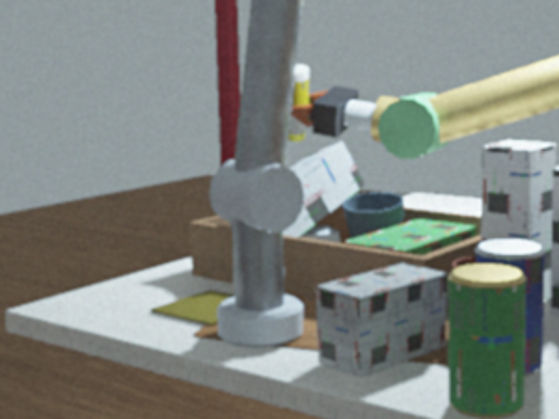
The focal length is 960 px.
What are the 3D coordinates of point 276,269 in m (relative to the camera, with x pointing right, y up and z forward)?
(-0.003, -0.064, 1.029)

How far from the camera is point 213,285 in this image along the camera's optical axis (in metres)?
1.28

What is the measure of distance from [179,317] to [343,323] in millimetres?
269

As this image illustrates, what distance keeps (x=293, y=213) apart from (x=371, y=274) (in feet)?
0.35

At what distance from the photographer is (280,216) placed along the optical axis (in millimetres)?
1008

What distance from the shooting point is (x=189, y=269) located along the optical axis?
1.37 m

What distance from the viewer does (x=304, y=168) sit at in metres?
1.31

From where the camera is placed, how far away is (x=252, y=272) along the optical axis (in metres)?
1.02

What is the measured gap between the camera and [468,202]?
1835 mm

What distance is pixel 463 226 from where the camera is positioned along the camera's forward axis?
1.28 metres

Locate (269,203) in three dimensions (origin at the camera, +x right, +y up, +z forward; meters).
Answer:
(-0.010, 0.006, 0.997)

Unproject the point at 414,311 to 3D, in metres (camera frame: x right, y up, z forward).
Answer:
(0.136, -0.103, 0.961)

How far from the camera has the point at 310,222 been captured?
1.29 metres

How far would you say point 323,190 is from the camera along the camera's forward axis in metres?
1.32
